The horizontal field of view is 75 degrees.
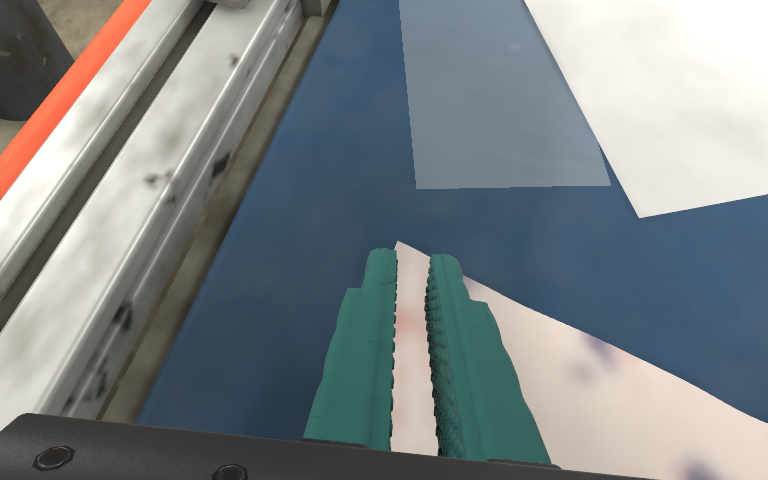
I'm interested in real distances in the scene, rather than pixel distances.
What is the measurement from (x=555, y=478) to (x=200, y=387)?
184 millimetres

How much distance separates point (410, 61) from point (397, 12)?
0.156 ft

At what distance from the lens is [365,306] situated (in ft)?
0.483

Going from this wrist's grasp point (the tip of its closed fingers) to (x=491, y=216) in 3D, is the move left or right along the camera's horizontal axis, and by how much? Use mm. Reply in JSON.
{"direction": "right", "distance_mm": 46}

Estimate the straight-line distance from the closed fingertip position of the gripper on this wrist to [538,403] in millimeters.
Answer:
82

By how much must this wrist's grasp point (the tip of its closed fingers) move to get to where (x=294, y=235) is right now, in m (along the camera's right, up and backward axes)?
(-0.058, 0.018, -0.050)

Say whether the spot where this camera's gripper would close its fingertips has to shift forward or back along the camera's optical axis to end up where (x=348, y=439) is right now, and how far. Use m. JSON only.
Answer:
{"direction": "back", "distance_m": 0.116}

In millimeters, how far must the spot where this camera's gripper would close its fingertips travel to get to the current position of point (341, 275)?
52

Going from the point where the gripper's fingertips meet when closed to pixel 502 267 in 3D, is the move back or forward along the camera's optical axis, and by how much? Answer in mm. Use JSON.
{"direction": "forward", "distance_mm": 46}

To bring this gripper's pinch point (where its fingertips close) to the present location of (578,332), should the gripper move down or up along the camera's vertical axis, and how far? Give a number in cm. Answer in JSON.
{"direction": "down", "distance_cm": 2.8}

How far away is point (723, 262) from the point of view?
25.9 cm

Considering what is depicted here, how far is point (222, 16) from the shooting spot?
327 millimetres

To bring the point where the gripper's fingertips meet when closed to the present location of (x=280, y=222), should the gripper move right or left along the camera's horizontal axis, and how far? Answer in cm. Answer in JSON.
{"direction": "left", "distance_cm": 6.5}

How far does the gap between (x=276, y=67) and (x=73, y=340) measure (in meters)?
0.221

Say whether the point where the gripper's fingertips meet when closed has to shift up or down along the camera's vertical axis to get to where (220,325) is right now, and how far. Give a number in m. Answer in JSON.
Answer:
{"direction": "down", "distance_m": 0.024}

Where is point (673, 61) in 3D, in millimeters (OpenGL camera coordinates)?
(191, 117, -328)

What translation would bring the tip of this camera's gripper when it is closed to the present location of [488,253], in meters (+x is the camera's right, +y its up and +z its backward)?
(0.043, 0.009, -0.049)

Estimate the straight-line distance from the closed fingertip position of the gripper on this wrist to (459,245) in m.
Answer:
0.060

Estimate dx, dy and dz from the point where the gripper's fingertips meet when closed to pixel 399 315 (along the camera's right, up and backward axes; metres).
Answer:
(-0.004, -0.020, -0.030)

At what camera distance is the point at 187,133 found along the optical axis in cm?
28.1
